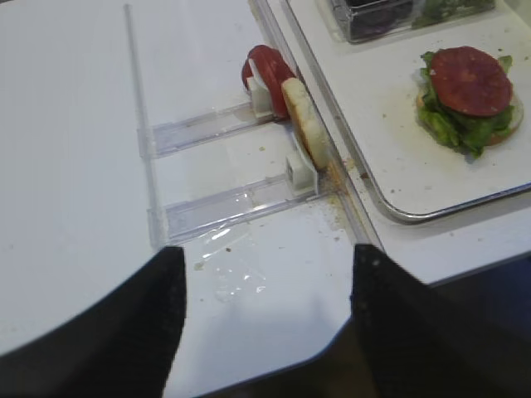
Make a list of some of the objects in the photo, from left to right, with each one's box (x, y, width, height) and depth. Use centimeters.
1. clear acrylic rack: [124, 5, 214, 244], 37.0 cm
2. salami slice: [242, 45, 53, 74], 38.0 cm
3. bread slice: [281, 78, 48, 92], 31.4 cm
4. metal tray: [286, 0, 245, 222], 42.8 cm
5. bread slice: [416, 91, 108, 55], 37.1 cm
6. green lettuce: [418, 51, 96, 107], 36.9 cm
7. salami slice: [430, 46, 83, 71], 36.6 cm

